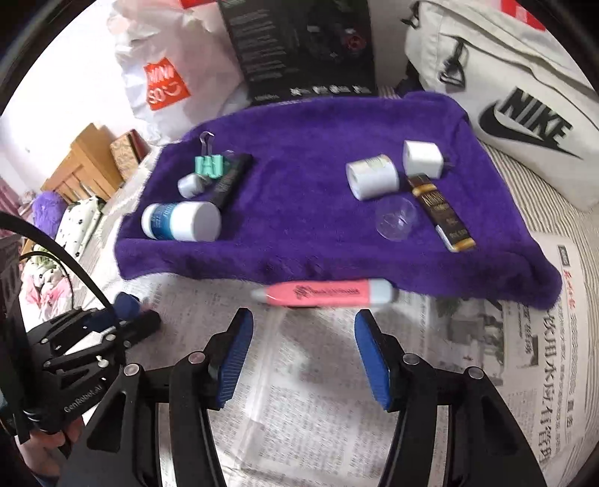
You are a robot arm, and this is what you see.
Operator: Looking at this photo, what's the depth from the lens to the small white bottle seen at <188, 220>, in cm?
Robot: 15.8 centimeters
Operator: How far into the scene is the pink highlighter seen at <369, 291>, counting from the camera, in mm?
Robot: 130 millimeters
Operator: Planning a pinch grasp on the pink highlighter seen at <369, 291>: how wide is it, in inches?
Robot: 0.6 inches
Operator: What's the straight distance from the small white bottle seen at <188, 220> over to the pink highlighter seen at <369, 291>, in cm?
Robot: 13.8 centimeters
